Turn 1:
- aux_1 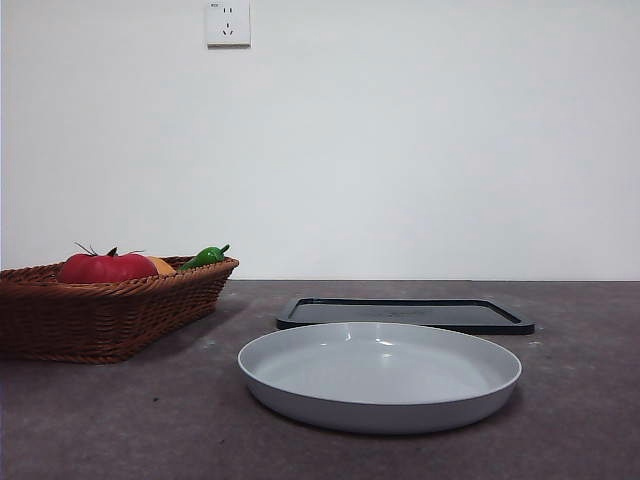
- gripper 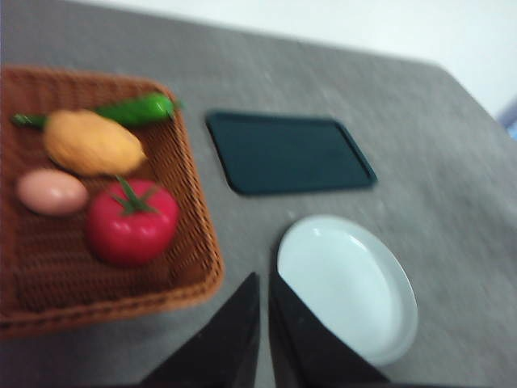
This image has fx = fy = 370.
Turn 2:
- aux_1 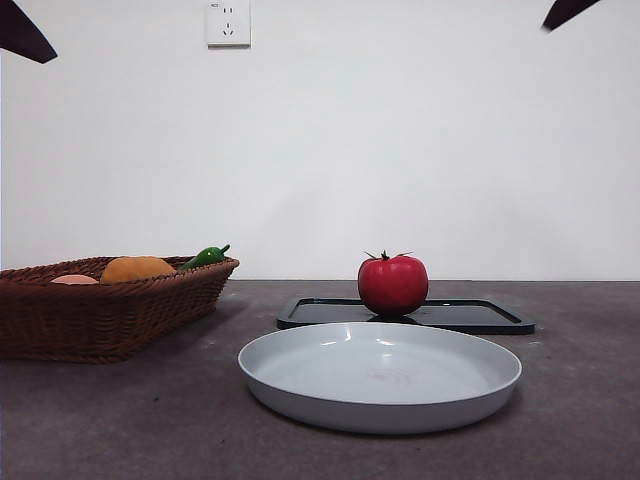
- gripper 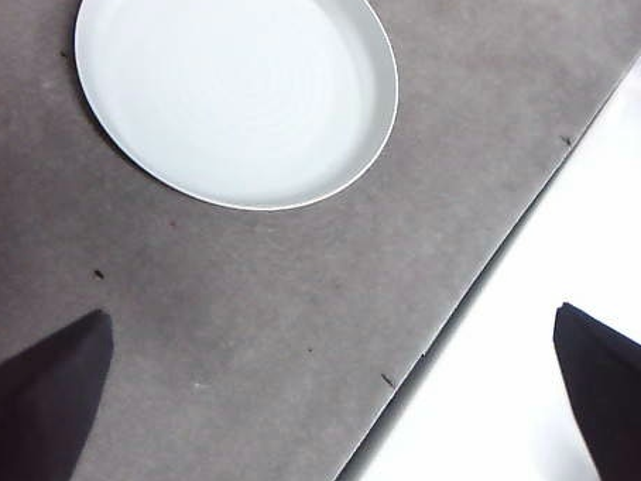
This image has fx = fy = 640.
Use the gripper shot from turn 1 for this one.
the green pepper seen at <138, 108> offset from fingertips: Left: 144 millimetres; up: 16 millimetres; forward: 320 millimetres.
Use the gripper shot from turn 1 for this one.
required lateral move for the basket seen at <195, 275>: Left.
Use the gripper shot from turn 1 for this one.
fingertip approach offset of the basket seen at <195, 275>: 187 millimetres.
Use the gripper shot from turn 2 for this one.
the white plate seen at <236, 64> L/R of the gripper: Left.
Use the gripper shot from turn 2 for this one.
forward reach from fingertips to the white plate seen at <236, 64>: 276 millimetres.
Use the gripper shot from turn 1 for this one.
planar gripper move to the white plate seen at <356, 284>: Right: 115 millimetres; down: 198 millimetres.
